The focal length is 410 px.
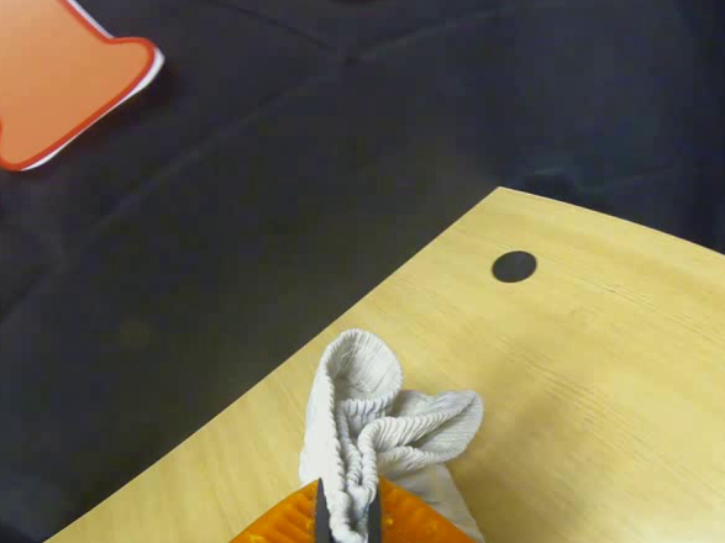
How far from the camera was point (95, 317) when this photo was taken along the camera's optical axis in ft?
1.11

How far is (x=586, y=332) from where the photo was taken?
30.5cm

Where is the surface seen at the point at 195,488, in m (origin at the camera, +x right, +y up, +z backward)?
(-0.191, -0.279, -0.359)

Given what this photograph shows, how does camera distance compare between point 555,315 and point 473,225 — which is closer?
point 555,315

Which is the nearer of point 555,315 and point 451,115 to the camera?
point 555,315

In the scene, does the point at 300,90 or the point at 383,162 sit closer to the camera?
the point at 300,90

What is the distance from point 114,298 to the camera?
34.3 centimetres

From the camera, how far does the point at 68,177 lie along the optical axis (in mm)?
267

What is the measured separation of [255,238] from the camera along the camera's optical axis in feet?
1.33

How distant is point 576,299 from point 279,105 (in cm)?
34.6

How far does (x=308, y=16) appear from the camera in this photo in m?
0.30

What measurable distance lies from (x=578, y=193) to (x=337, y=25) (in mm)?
429

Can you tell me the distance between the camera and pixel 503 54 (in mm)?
428

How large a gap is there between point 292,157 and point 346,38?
153 mm

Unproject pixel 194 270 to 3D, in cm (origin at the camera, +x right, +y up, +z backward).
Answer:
(-17.3, 0.4, -38.2)

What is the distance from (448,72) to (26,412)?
26.97 inches

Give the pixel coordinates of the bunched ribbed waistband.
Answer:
(368,433)

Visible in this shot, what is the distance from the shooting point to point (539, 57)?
455mm
